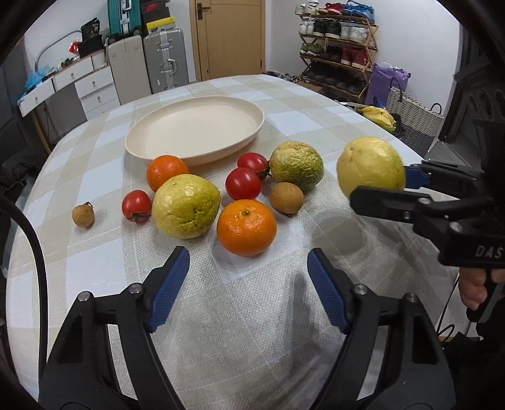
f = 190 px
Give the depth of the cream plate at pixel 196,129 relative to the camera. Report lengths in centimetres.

31.3

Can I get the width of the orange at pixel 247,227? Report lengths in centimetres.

4.7

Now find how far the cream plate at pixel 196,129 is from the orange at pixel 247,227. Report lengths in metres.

0.238

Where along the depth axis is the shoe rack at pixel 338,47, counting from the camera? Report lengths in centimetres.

129.5

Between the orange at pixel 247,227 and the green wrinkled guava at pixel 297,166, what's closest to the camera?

orange

